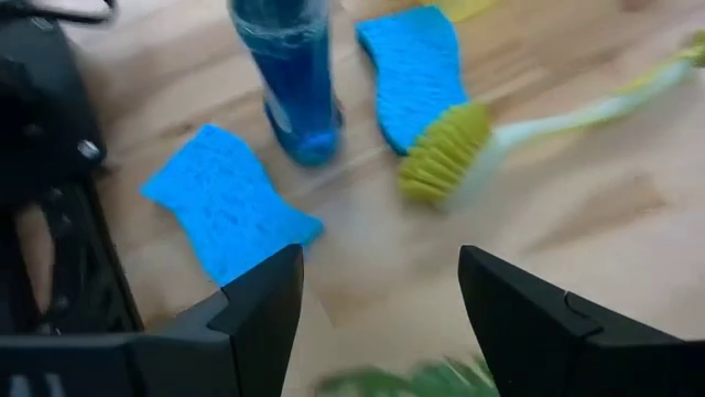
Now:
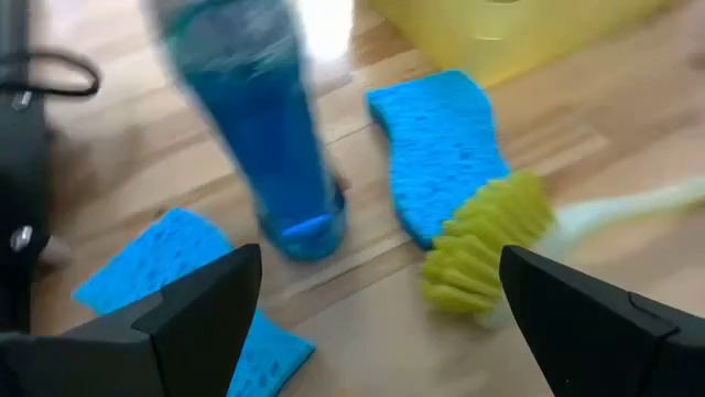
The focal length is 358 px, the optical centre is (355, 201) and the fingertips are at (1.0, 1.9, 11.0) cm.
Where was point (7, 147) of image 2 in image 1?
[43, 70]
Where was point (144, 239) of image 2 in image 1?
[187, 150]
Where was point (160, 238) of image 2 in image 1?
[198, 150]
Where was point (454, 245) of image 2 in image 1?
[422, 153]
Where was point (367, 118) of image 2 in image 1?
[356, 46]
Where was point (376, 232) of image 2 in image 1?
[364, 142]
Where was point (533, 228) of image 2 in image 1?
[479, 143]
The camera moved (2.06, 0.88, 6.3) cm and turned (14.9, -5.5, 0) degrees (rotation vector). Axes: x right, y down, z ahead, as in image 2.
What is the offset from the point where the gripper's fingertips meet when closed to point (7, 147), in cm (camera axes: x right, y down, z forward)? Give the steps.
Same point in image 1: (43, 70)
Lens distortion: small
Without the rotation = (43, 70) rotated by (-14.9, 5.5, 0) degrees = (113, 174)
Shift in x = 113 - 7 = 106 px
Pixels from centre = 113 - 355 = -242 px
Depth = (focal length · move right - pixels from centre · move ahead) / shift = (358 · 2.06 - (-242) · 6.3) / 106 = (737.48 - (-1524.6)) / 106 = 2262.08 / 106 = 21.3 cm
Right of the camera ≈ -21.0 cm
Down from the camera ≈ -3.3 cm
Offset = (right, down, depth) - fingertips = (-21.0, -3.3, 21.3) - (1.0, 1.9, 11.0) = (-22.0, -5.2, 10.3) cm
Between the fingers? no
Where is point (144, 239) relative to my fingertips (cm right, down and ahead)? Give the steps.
Same point in image 1: (187, 150)
Lens distortion: small
Without the rotation = (187, 150) rotated by (-14.9, 5.5, 0) degrees = (228, 244)
Shift in x = 228 - 144 = 84 px
Pixels from centre = 228 - 355 = -127 px
Depth = (focal length · move right - pixels from centre · move ahead) / shift = (358 · 2.06 - (-127) · 6.3) / 84 = (737.48 - (-800.1)) / 84 = 1537.58 / 84 = 18.3 cm
Right of the camera = (x - centre x) · depth / focal length = (144 - 355) · 18.3 / 358 = -10.8 cm
Down from the camera = (y - centre y) · depth / focal length = (239 - 201) · 18.3 / 358 = 1.9 cm
Offset = (right, down, depth) - fingertips = (-10.8, 1.9, 18.3) - (1.0, 1.9, 11.0) = (-11.8, 0.0, 7.3) cm
Between the fingers? no
